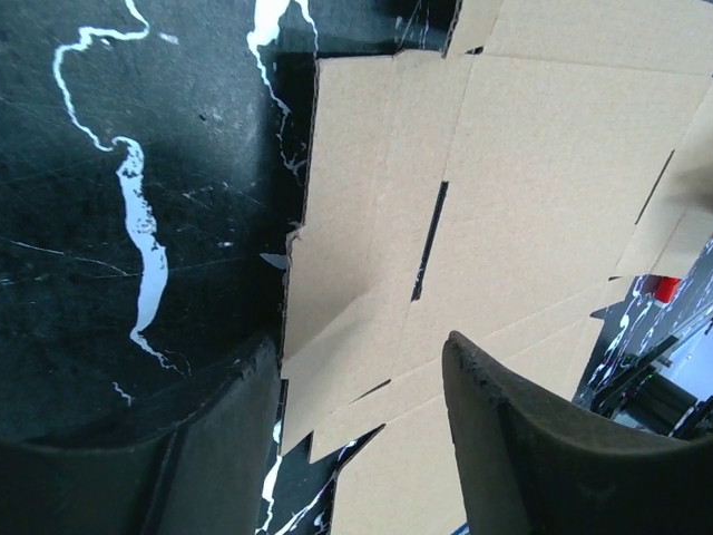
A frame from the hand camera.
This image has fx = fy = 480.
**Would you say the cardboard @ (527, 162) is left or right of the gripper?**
right

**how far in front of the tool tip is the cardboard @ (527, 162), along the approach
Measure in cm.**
7

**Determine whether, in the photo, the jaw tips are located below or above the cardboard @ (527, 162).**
below

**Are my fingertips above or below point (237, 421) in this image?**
above

